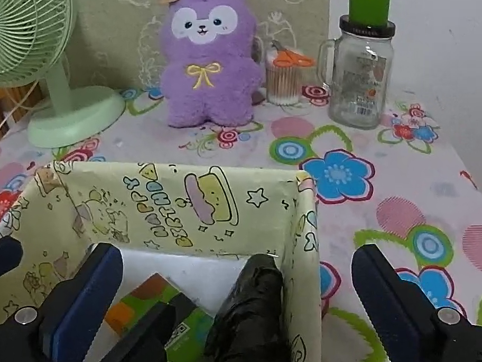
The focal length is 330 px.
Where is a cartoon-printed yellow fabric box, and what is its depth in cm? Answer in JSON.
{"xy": [213, 211], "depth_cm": 21.8}
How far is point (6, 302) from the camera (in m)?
0.158
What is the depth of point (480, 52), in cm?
46.0
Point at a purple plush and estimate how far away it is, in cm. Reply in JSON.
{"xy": [211, 75], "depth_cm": 40.4}
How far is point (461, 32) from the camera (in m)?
0.447
